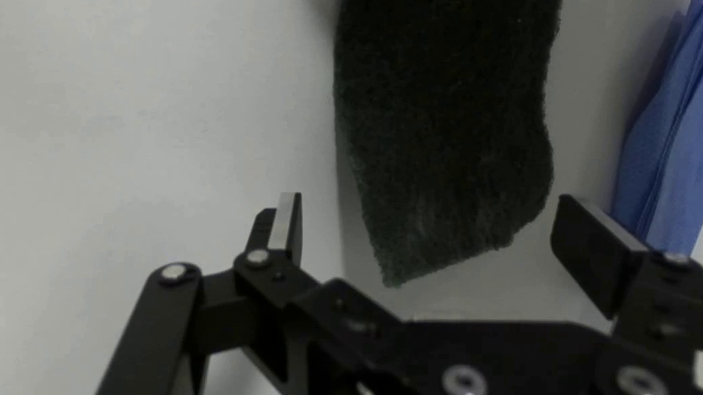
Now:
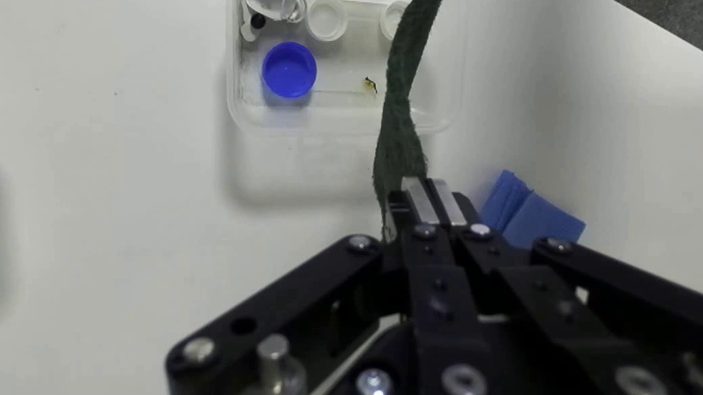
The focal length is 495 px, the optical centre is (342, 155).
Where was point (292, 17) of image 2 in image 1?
out of view
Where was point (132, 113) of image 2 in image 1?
out of view
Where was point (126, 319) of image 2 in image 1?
[114, 254]
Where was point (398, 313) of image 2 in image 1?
on the gripper
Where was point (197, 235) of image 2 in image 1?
[243, 79]
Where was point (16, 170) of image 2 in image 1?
out of view
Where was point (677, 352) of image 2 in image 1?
on the gripper
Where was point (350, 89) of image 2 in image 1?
out of view
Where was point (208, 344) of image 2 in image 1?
on the gripper
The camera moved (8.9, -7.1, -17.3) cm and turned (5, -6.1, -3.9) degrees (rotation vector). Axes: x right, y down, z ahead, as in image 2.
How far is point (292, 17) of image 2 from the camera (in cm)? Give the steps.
In image 1: out of view, so can't triangulate
Depth ≈ 33.8 cm
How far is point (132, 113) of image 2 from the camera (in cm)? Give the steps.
In image 1: out of view, so can't triangulate
Depth ≈ 32.4 cm
